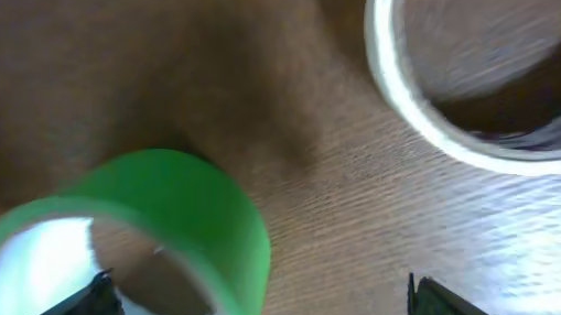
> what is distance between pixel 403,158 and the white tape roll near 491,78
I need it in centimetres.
Close to 3.7 cm.
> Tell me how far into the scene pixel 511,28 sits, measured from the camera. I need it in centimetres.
It's about 11.5 cm away.
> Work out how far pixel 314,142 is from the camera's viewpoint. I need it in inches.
About 5.2 in from the camera.
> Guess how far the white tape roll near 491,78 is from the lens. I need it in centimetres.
About 12.0 cm from the camera.
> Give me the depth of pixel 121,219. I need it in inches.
It's about 3.7 in away.
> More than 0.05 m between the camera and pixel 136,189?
Yes.
